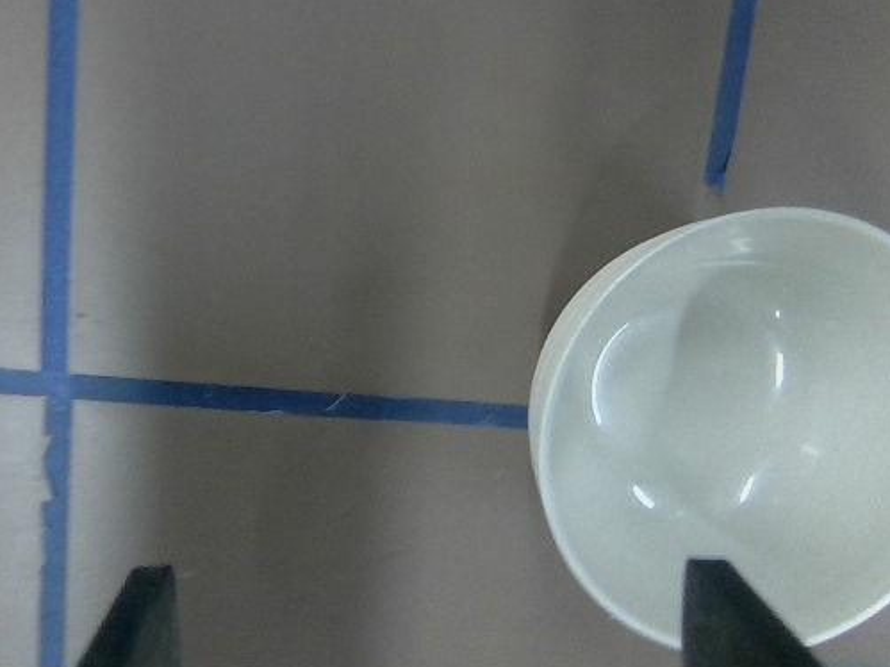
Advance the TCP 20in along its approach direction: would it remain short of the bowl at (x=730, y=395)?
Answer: No
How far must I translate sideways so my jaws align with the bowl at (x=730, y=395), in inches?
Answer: Should be 5.6in right.
